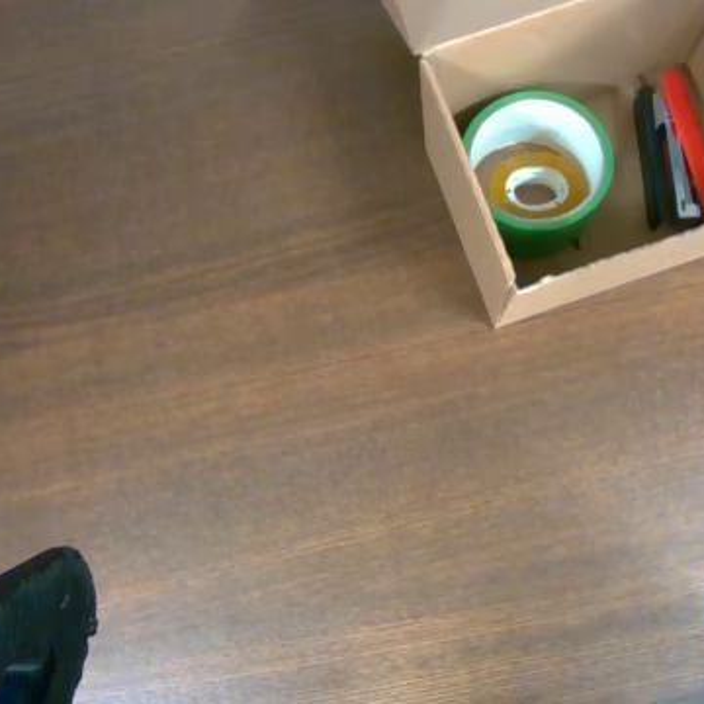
does the tool need to go right to center on the green roll @ x=534, y=120
1) No
2) Yes
Answer: 2) Yes
gripper to the box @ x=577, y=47 move?? left right up down fwd back
1) 0.10 m to the right, then 0.07 m up, then 0.35 m forward
2) 0.10 m to the left, then 0.07 m up, then 0.35 m forward
3) 0.10 m to the left, then 0.07 m down, then 0.35 m forward
4) 0.10 m to the right, then 0.07 m down, then 0.35 m forward
Answer: 1) 0.10 m to the right, then 0.07 m up, then 0.35 m forward
What translation of the gripper, in its own frame, lands the fingertips on the lid?
1) 0.01 m to the right, then 0.08 m down, then 0.32 m forward
2) 0.01 m to the right, then 0.08 m up, then 0.32 m forward
Answer: 2) 0.01 m to the right, then 0.08 m up, then 0.32 m forward
What's the sideways correction so the jaws line up with the small yellow tape roll @ x=538, y=167?
1) 0.08 m to the right
2) 0.08 m to the left
Answer: 1) 0.08 m to the right
Is the gripper going to be short of the green roll @ x=534, y=120 even after moving 0.2 m in the direction it points?
1) Yes
2) No
Answer: 1) Yes
Before grasping, in my camera's picture, do I need to go up or down to point straight at the green roll @ x=534, y=120?
1) up
2) down
Answer: 1) up
